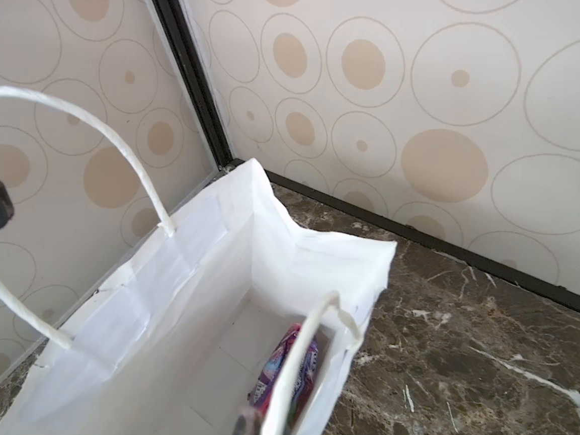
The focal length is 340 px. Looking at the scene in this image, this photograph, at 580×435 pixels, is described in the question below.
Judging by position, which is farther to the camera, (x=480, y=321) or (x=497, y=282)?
(x=497, y=282)

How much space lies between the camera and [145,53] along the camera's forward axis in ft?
1.822

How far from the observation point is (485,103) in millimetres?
380

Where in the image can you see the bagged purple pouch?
(271, 378)

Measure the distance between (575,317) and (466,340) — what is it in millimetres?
121

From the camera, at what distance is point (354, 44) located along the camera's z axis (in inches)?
16.63

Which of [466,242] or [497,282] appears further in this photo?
[466,242]

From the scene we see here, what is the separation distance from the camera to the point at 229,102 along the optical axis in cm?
64.1

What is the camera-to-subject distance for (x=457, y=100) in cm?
39.4

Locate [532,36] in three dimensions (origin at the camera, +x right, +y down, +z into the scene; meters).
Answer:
(0.208, -0.145, 0.322)

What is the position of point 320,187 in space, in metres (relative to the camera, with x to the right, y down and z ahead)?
(0.052, -0.049, 0.629)

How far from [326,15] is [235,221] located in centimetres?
29.4

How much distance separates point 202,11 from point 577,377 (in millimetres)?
649

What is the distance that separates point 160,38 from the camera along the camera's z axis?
0.568 metres

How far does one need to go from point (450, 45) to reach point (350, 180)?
0.788ft

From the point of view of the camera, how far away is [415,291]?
1.495 feet

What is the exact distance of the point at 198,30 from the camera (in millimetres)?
564

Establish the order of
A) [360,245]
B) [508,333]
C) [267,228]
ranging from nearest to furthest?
[360,245] → [267,228] → [508,333]
